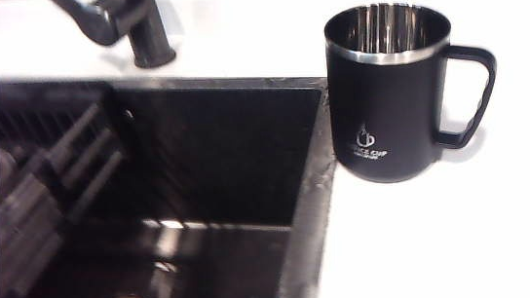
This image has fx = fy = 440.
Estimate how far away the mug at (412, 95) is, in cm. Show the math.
True size ≈ 12.6 cm
Endpoints: (407, 5), (418, 173)
Apparent size = √((418 - 407)² + (173 - 5)²) = 168 px
Depth = focal length · true size / apparent size = 440 · 12.6 / 168 = 33.0 cm
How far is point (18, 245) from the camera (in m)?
0.376
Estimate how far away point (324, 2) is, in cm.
52.9
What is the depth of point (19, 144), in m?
0.522
